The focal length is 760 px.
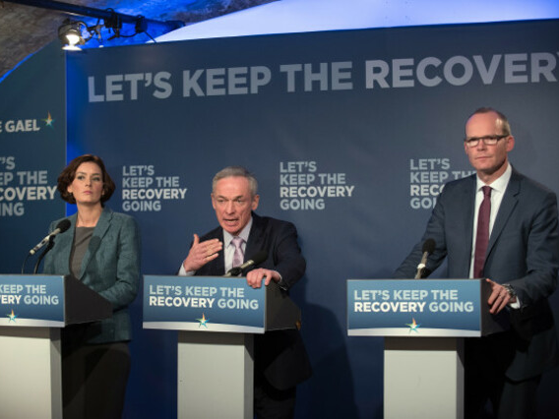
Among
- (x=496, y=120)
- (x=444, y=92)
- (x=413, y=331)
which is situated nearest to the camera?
(x=413, y=331)

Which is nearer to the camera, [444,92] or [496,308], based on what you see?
[496,308]

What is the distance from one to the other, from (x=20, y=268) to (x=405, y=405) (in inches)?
147

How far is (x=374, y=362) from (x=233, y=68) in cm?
228

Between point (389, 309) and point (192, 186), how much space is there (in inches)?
114

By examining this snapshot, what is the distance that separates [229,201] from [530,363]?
1.53 meters

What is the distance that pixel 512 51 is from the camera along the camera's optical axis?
16.7 ft

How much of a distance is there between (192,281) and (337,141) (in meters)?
2.49

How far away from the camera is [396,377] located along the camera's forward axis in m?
2.90

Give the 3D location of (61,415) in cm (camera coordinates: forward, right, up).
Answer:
(329, -94, -89)

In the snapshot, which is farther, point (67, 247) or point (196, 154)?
point (196, 154)

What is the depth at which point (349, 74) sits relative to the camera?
5300 mm

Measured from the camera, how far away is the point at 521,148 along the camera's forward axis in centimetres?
506

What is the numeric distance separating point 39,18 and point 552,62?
3516 mm

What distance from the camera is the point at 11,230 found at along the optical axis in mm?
5686

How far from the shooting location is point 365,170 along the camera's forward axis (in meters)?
5.25

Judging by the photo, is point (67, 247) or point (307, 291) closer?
point (67, 247)

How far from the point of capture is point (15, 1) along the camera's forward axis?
16.5 ft

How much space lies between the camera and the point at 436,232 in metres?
3.59

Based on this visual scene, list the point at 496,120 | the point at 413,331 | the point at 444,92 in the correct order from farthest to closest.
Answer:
the point at 444,92, the point at 496,120, the point at 413,331

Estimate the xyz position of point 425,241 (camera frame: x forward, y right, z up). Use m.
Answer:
(3.08, 0.59, -0.13)

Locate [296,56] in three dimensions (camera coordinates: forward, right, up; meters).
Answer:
(5.37, 0.12, 1.07)

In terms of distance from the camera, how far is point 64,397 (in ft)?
11.5
